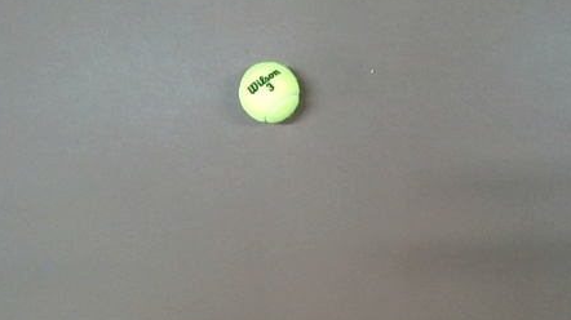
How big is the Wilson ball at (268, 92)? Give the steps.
Physical size: about 7.0 cm
Edge pixels: (238, 92), (300, 92)
Size in pixels = 300 - 238 = 62 px
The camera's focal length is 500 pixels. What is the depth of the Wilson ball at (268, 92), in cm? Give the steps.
Depth = focal length * physical size / size in pixels = 500 * 7.0 / 62 = 56.5 cm
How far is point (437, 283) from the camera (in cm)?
64.4
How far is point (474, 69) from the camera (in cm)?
59.5
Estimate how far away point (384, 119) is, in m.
0.609
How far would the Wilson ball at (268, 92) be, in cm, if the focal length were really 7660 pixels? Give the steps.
Depth = focal length * physical size / size in pixels = 7660 * 7.0 / 62 = 864.8 cm
